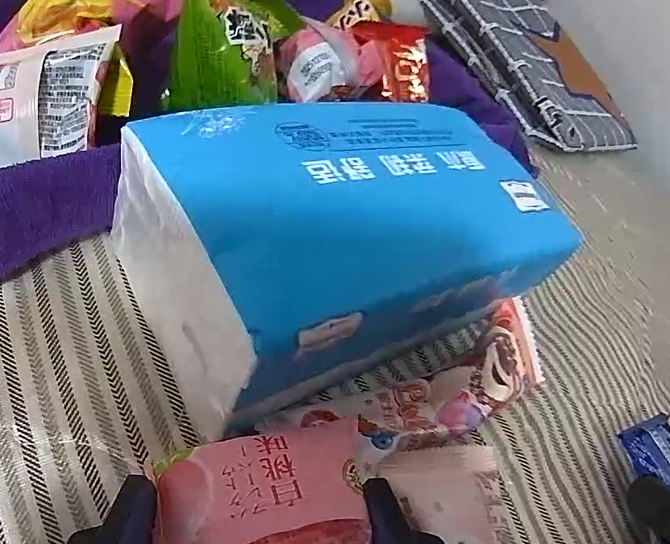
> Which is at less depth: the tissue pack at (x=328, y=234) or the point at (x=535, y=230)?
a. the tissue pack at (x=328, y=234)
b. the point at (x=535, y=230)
a.
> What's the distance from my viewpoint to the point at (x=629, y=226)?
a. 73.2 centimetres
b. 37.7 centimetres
b.
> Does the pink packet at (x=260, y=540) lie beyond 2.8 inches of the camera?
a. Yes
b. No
a.
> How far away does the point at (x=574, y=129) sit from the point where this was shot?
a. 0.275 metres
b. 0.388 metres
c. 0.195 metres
b.
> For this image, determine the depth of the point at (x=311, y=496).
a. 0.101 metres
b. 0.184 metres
a.
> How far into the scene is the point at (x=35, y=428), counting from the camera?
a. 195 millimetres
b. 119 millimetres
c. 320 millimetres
b.
